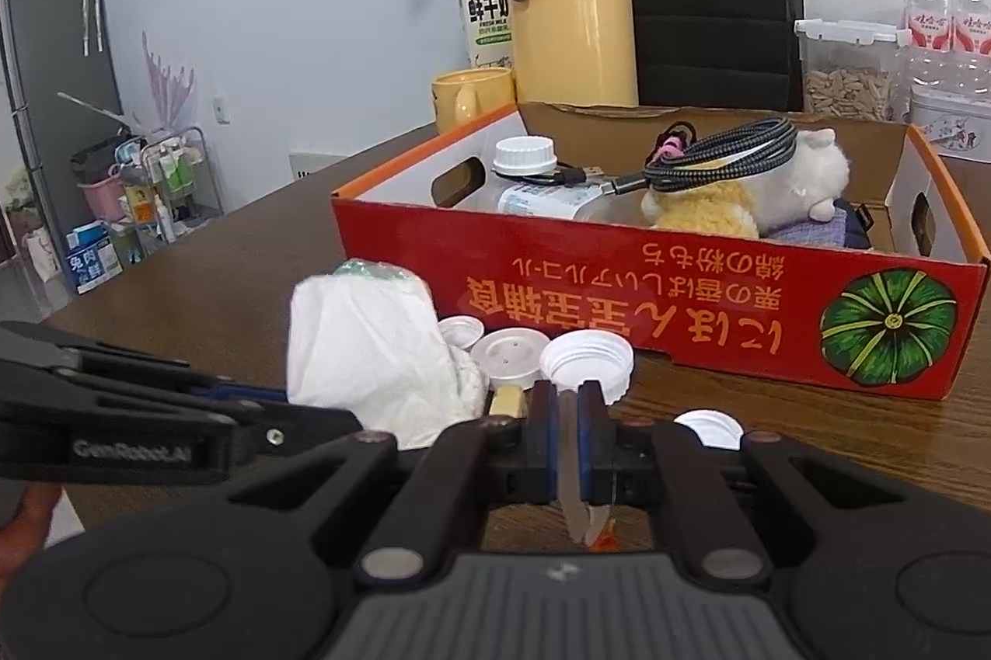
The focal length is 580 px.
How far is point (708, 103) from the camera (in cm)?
66.1
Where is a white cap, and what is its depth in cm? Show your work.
Location: (527, 154)
Opposite edges: (494, 156), (555, 156)
Span in the image = 555 − 494 = 61 px
Actual span ≈ 3.9 cm
Depth = focal length × actual span / span in the image = 580 × 3.9 / 61 = 37.1 cm
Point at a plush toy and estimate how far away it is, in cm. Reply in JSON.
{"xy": [748, 206], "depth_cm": 28.9}
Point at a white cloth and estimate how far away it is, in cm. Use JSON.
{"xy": [368, 350], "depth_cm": 20.6}
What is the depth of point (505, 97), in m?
0.634
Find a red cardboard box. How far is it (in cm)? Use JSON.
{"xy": [885, 319], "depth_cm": 20.8}
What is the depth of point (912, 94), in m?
0.529
